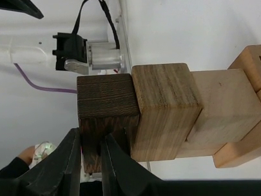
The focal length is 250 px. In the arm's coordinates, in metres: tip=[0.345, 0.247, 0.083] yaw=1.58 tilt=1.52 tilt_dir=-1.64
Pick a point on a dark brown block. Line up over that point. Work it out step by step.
Dark brown block: at (107, 104)
Where the gripper would land: (251, 130)
Offset right in the picture: about 0.005 m (measured in the arm's xy plane; from this camera angle, the point appears left of the landing spot)
Offset up in the picture: about 0.032 m
Picture right, in the arm's axes = (cos(yaw), sin(yaw)) = (cos(1.58), sin(1.58)) = (-0.009, 1.000)
Picture up, in the arm's axes = (-sin(yaw), cos(yaw)) = (-1.000, -0.009)
Move = offset right * picture right + offset up * picture up = 0.005 * (-0.009, 1.000) + 0.032 * (-1.000, -0.009) = (-0.032, 0.005) m
Goal = tip + move = (0.345, 0.247) + (-0.032, 0.005) = (0.313, 0.252) m
Length of the move = sqrt((-0.032)^2 + 0.005^2) = 0.032 m
Lined up before moving (within 0.02 m)? 0.032 >= 0.02, so no
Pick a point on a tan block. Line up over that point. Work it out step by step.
Tan block: at (164, 110)
Where the gripper would land: (251, 130)
Offset right in the picture: about 0.012 m (measured in the arm's xy plane; from this camera angle, the point appears left of the landing spot)
Offset up in the picture: about 0.034 m
Picture right, in the arm's axes = (cos(yaw), sin(yaw)) = (cos(1.58), sin(1.58)) = (-0.009, 1.000)
Picture up, in the arm's axes = (-sin(yaw), cos(yaw)) = (-1.000, -0.009)
Move = offset right * picture right + offset up * picture up = 0.012 * (-0.009, 1.000) + 0.034 * (-1.000, -0.009) = (-0.034, 0.012) m
Goal = tip + move = (0.345, 0.247) + (-0.034, 0.012) = (0.311, 0.259) m
Length of the move = sqrt((-0.034)^2 + 0.012^2) = 0.036 m
Lined up before moving (within 0.02 m)? 0.036 >= 0.02, so no
